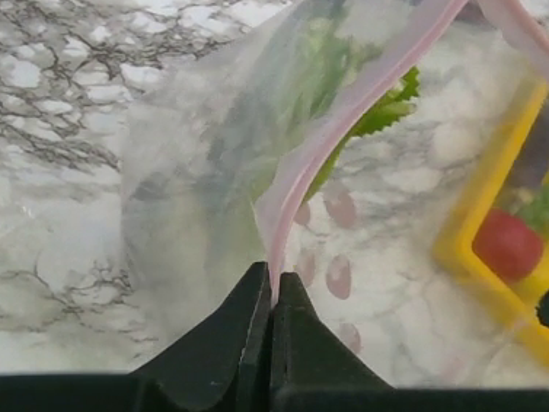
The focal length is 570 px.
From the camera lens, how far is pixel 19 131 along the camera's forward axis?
424 mm

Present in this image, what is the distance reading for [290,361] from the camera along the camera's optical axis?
0.084 meters

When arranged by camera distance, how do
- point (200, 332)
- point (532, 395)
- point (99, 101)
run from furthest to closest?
point (99, 101)
point (200, 332)
point (532, 395)

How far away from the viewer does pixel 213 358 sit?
0.281 ft

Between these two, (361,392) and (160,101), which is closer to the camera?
(361,392)

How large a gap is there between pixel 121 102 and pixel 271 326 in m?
0.391

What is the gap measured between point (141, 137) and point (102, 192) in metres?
0.054

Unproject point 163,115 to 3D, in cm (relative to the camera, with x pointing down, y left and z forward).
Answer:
(-7.3, 8.9, 46.6)

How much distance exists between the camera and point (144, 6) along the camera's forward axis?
484 mm

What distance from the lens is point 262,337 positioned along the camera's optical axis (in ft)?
0.320

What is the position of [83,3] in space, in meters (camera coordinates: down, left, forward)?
(-0.162, 0.152, 0.461)

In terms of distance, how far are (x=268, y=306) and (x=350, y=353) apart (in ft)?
0.098

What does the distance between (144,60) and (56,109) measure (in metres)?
0.084

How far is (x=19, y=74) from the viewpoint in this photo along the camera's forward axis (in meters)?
0.431

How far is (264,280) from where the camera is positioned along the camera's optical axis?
0.129m

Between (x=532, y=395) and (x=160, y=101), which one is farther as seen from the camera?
(x=160, y=101)

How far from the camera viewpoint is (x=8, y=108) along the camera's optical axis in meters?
0.424

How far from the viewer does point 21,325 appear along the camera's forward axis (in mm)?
403

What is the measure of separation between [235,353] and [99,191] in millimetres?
378

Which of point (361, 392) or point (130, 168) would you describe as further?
point (130, 168)

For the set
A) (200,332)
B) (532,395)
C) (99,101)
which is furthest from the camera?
(99,101)

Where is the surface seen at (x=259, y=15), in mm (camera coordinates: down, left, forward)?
(-177, 13, 533)
